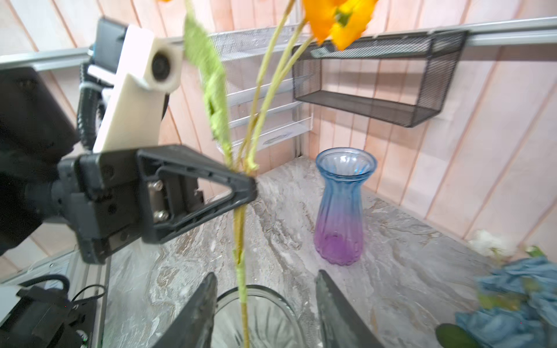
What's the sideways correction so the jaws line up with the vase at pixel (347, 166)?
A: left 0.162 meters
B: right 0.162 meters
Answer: B: right 0.162 meters
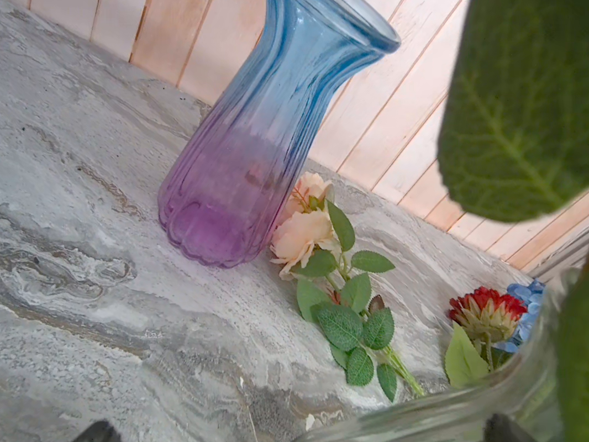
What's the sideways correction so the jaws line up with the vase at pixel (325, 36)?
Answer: Right 0.018 meters
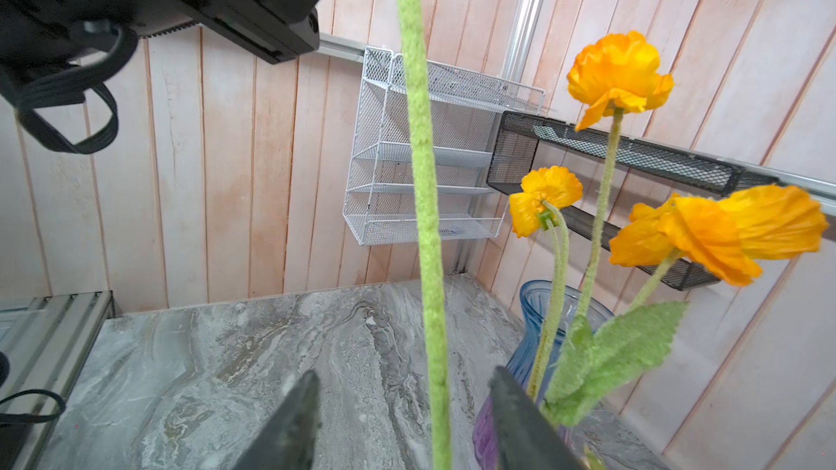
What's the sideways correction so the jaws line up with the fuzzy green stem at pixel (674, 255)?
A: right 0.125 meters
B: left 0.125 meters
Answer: A: right 0.125 meters
